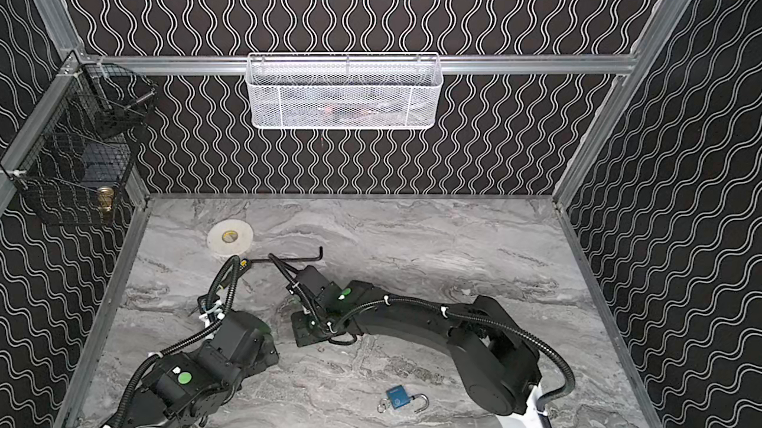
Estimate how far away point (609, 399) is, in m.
0.87
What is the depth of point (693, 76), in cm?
81.5
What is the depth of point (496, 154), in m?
1.17
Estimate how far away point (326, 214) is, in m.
1.19
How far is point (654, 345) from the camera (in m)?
0.90
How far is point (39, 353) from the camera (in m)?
0.83
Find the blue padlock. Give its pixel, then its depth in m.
(398, 397), 0.874 m
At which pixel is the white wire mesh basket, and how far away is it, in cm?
(340, 91), 61.5 cm
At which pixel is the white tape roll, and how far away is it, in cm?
(228, 237), 112.9 cm
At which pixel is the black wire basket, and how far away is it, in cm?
(75, 164), 95.6 cm
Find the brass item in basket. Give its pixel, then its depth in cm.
(105, 193), 82.6 cm
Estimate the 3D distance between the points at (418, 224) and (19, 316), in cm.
89.3
